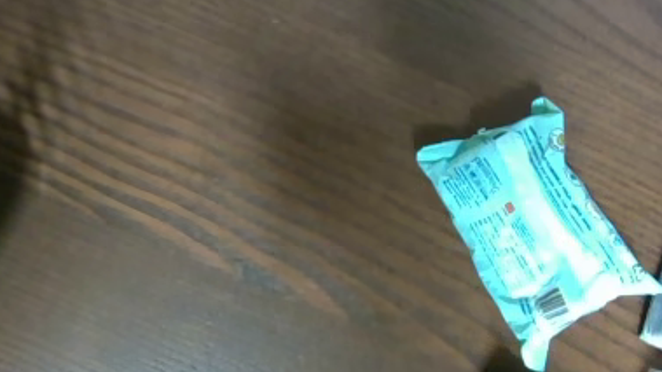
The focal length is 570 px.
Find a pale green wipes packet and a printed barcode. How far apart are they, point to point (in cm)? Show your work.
Pale green wipes packet: at (558, 266), depth ≈ 27.2 cm
Printed barcode: at (549, 303), depth ≈ 27.3 cm
Difference in the image plane ≈ 1.8 cm
Depth difference = 27.3 − 27.2 = 0.1 cm
Total distance = √(difference in the image plane² + depth difference²) = √(1.8² + 0.1²) = 1.8 cm
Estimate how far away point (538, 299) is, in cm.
27.6
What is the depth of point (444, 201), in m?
0.294
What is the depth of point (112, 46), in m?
0.303
